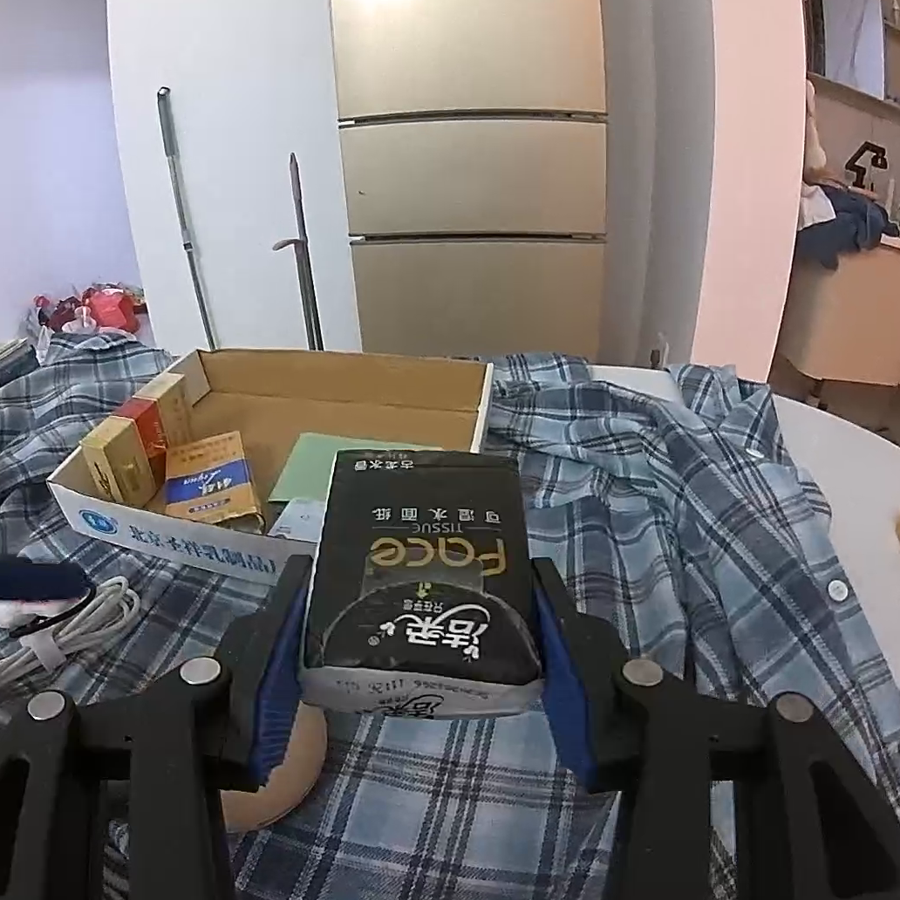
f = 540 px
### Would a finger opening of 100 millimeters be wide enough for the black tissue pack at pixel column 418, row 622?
yes

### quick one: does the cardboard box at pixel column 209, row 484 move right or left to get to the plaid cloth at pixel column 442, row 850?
right

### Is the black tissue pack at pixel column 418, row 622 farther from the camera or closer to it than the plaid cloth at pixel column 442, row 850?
closer

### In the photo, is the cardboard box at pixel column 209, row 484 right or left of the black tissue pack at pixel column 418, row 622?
left

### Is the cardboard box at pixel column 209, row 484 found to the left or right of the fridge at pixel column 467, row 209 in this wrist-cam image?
left

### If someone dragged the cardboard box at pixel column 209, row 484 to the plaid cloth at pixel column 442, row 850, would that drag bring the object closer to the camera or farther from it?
closer

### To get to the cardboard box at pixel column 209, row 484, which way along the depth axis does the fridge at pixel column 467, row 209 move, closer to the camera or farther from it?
closer

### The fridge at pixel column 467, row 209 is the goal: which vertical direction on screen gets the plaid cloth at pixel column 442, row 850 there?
up

